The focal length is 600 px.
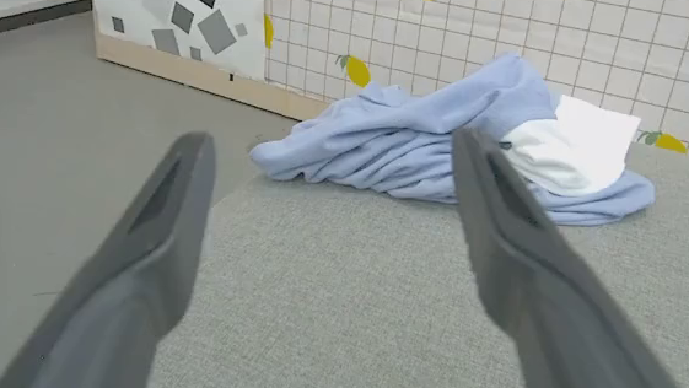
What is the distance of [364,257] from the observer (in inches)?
15.53

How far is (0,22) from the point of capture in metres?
1.686

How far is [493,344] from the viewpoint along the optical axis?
338 mm

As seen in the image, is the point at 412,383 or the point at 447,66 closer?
the point at 412,383

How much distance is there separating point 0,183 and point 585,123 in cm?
101.3

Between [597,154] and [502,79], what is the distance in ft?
0.352

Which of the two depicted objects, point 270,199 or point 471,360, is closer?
point 471,360

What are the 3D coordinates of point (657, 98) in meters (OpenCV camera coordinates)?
(0.519, -0.159, 1.004)

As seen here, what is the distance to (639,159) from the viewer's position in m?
0.535

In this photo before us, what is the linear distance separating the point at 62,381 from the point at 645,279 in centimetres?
38.4

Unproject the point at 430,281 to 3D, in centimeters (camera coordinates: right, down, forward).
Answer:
(5.2, 5.2, 37.8)

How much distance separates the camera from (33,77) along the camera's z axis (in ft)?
4.829

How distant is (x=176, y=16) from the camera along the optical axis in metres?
1.371

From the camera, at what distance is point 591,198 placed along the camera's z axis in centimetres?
43.6

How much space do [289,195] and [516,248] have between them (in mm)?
385

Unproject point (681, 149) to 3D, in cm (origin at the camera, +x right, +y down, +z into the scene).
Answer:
(56.1, -7.7, 102.2)

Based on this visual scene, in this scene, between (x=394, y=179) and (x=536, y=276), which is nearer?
(x=536, y=276)

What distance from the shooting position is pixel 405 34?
1.142 m

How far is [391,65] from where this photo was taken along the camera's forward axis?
3.896 feet

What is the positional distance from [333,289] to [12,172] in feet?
3.186

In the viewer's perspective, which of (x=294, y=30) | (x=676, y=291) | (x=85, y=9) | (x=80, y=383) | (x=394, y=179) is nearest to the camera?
(x=80, y=383)

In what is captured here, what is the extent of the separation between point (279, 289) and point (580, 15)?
0.839 metres

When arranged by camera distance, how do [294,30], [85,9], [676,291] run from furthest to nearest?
[85,9], [294,30], [676,291]
